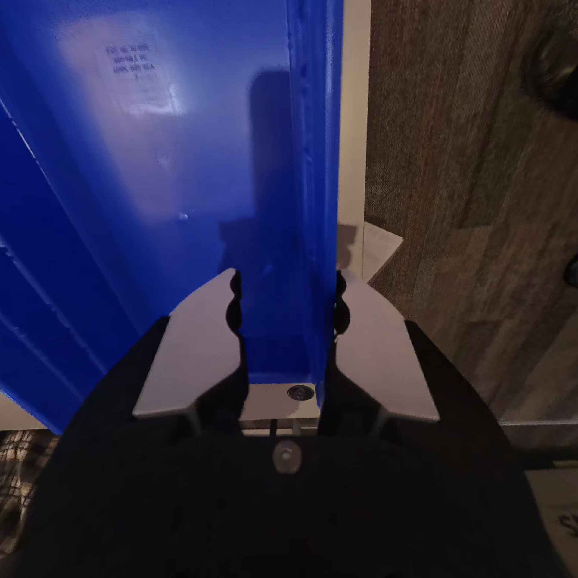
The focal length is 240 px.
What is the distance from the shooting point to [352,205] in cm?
18.3

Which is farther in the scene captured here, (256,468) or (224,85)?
(224,85)

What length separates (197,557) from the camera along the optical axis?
3.7 cm

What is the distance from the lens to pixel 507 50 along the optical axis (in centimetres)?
65.8

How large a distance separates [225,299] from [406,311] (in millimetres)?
1224

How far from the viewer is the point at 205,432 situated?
0.218 ft

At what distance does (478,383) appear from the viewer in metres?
1.455

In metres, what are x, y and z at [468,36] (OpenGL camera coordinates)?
(0.479, 0.674, -0.647)

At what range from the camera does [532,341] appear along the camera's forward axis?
4.095ft

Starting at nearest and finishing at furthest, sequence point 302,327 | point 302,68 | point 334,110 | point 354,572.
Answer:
point 354,572 → point 334,110 → point 302,68 → point 302,327

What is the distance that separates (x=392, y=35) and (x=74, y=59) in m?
0.853

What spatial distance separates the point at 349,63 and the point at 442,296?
3.922ft

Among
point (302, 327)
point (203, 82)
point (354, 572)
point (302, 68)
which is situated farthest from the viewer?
point (302, 327)

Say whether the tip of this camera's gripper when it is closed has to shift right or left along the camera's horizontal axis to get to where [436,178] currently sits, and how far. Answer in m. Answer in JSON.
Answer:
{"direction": "right", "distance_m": 0.513}

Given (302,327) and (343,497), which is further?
(302,327)

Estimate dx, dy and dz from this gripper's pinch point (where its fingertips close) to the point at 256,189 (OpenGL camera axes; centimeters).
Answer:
(-2.4, 6.3, -3.3)

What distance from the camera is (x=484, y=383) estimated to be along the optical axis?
1453mm

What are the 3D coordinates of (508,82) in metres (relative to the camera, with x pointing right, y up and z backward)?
(0.630, 0.591, -0.695)

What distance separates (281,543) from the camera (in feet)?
0.127

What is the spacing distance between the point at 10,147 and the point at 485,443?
278 mm

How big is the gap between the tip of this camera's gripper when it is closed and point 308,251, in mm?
27

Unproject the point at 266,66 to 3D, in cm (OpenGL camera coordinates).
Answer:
(-1.3, 12.8, -13.9)

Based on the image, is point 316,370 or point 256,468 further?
point 316,370

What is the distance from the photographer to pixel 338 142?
3.25 inches

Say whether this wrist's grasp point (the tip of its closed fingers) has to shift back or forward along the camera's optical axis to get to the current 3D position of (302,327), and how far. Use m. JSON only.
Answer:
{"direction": "forward", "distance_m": 0.098}

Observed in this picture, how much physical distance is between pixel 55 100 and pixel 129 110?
4.5cm

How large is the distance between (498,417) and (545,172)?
5.340 ft
